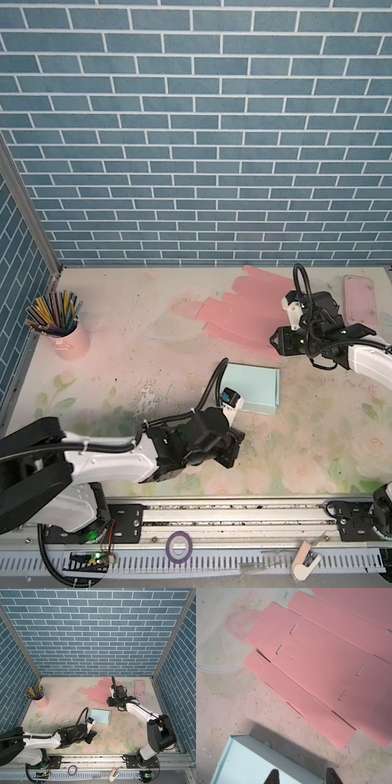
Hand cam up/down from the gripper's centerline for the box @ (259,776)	Down
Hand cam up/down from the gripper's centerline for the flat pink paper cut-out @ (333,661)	Up
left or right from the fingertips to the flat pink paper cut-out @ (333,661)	Right
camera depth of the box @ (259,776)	18.5 centimeters
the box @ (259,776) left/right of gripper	Left
